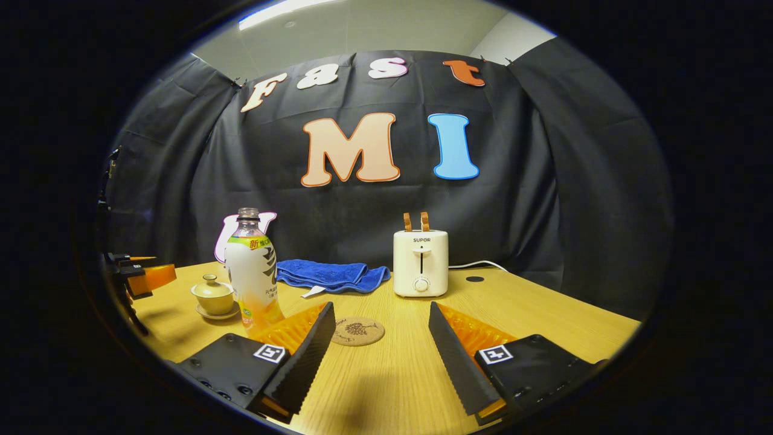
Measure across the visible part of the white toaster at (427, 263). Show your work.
True span ≈ 12.5 cm
Endpoints: (393, 263), (447, 263)
Span in the image = 447 − 393 = 54 px
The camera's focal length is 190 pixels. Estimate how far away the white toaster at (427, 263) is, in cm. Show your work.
Distance = focal length × true span / span in the image = 190 × 12.5 / 54 = 44.0 cm
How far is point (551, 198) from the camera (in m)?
0.564
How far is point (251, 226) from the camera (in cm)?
19.4
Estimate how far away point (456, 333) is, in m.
0.094
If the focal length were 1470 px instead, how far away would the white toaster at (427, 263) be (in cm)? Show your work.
Distance = focal length × true span / span in the image = 1470 × 12.5 / 54 = 340.3 cm
